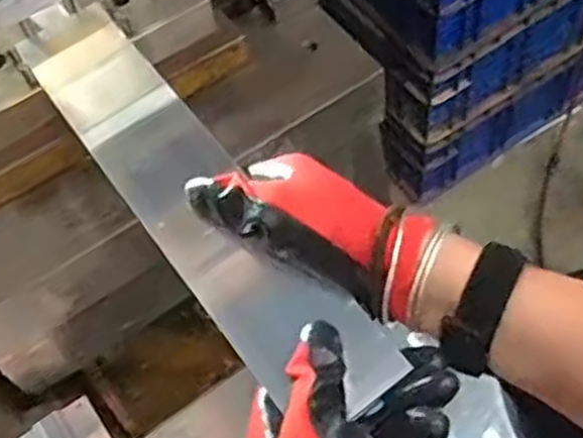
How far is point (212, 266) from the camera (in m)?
0.441
